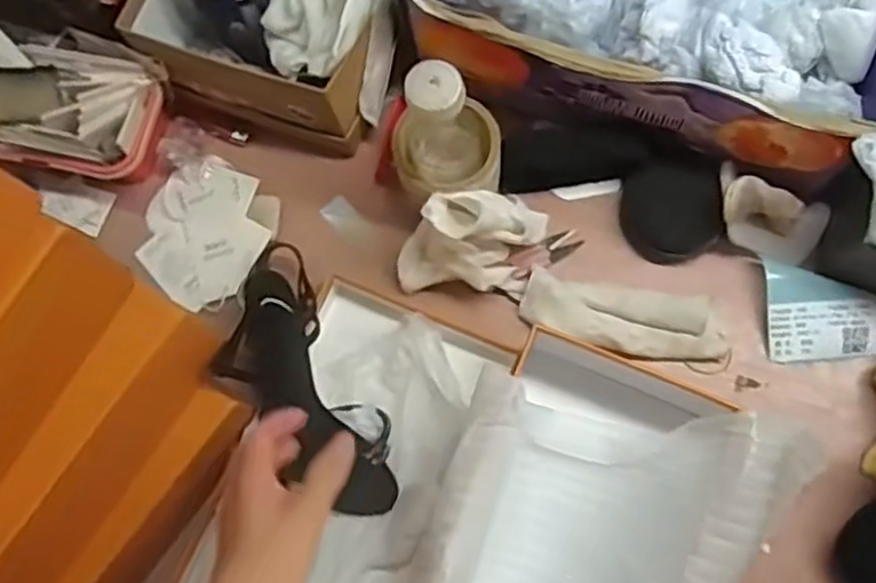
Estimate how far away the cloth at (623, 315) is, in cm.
63.5
